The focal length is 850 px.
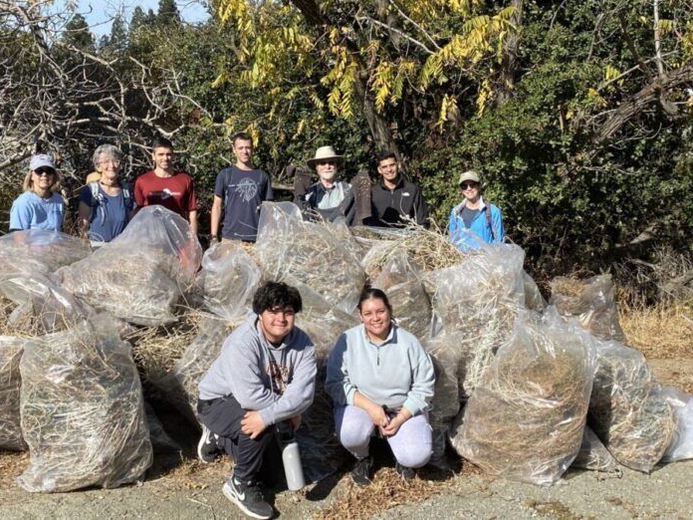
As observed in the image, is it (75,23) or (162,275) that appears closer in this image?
(162,275)

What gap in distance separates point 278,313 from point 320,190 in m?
2.27

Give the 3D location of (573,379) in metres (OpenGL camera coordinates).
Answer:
(1.12, -0.59, -4.28)

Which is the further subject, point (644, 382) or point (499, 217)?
point (499, 217)

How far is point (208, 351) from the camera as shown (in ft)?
15.0

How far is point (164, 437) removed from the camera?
4648mm

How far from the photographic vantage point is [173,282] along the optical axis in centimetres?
465

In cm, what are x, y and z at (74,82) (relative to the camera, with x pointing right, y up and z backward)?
(-219, 143, -681)

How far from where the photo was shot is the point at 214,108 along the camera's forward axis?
9651mm

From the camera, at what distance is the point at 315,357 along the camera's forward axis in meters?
4.32

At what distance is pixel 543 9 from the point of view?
31.3 ft

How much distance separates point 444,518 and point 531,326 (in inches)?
42.3

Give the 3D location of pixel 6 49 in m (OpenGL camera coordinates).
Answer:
(-2.77, 1.71, -6.86)

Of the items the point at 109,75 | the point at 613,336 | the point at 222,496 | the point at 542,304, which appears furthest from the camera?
the point at 109,75

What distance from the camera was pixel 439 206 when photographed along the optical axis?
847 centimetres

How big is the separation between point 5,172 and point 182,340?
282 centimetres

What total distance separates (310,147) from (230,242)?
384 centimetres

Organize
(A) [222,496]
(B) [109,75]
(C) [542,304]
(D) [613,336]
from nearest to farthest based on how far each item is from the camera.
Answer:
(A) [222,496] < (C) [542,304] < (D) [613,336] < (B) [109,75]

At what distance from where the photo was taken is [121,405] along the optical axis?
408cm

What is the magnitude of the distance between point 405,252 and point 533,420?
1283mm

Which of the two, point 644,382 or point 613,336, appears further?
point 613,336

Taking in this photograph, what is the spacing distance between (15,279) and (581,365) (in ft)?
9.65

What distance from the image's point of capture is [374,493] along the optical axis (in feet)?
13.8
